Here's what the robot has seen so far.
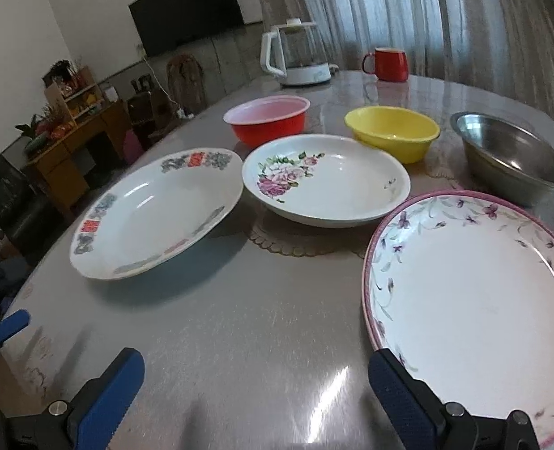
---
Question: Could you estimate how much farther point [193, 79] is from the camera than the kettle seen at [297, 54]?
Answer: Point [193, 79] sits 1458 millimetres further back.

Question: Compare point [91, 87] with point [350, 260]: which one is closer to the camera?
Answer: Point [350, 260] is closer.

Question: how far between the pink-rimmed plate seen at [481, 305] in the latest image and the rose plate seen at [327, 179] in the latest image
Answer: 184 millimetres

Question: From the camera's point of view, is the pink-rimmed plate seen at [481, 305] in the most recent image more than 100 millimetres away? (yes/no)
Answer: Yes

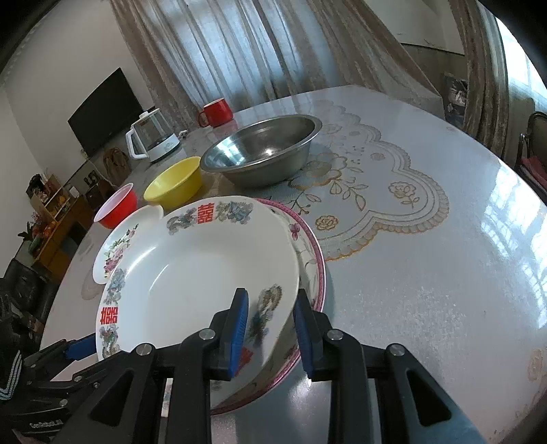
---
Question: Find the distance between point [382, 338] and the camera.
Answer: Depth: 112 millimetres.

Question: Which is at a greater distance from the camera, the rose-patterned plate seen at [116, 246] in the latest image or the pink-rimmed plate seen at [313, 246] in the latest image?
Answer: The rose-patterned plate, I'd say.

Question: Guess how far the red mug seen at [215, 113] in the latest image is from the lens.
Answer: Close to 595 millimetres.

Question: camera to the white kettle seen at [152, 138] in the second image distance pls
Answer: I'd say 567 millimetres.

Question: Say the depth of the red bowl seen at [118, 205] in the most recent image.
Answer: Close to 309 millimetres.

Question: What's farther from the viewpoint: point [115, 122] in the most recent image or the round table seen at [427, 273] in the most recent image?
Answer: point [115, 122] in the most recent image

